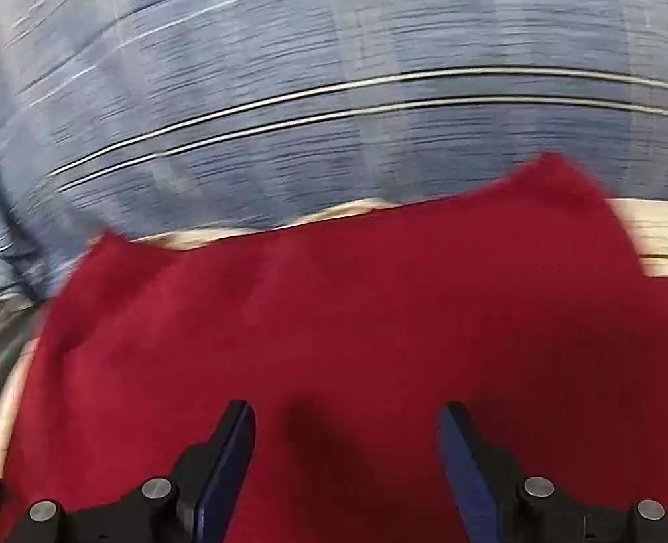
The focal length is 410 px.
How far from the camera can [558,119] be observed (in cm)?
18.1

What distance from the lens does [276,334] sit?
176mm

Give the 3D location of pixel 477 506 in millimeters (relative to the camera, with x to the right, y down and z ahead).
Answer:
(31, 50, 73)

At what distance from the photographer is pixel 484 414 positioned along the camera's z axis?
4.97 inches

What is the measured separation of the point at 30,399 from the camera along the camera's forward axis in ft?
0.67

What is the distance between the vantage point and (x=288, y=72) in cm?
21.0

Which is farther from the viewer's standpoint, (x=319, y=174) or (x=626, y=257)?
(x=319, y=174)

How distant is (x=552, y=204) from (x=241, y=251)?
0.542ft

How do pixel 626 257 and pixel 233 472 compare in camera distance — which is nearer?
pixel 233 472

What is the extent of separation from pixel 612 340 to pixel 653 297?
0.101ft

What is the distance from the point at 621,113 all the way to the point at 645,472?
174mm

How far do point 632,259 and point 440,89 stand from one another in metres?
0.12

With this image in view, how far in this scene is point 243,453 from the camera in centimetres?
10.0

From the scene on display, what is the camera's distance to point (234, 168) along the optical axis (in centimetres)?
25.1

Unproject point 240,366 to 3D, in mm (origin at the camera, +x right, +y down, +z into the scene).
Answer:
(-41, 41, 171)

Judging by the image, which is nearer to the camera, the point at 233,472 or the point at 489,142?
the point at 233,472

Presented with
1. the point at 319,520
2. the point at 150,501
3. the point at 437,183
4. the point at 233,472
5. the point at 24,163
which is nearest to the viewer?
the point at 150,501

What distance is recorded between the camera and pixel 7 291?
0.35 metres

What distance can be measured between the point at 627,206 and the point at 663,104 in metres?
0.07

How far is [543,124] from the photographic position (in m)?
0.19

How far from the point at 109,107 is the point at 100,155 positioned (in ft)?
0.13

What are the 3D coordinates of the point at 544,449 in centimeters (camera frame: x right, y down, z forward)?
(7.0, 5.7, 11.2)

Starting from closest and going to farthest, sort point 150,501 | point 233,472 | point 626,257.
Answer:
point 150,501, point 233,472, point 626,257
